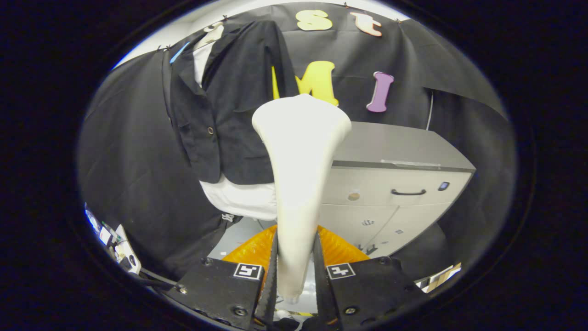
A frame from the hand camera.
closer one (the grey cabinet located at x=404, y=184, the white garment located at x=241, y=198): grey cabinet
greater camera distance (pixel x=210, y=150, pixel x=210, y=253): pixel x=210, y=253
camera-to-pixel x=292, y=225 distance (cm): 11
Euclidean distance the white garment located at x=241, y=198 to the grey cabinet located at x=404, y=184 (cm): 47
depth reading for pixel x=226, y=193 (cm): 43
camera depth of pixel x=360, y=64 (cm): 52
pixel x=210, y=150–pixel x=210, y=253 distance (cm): 139
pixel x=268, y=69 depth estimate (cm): 29
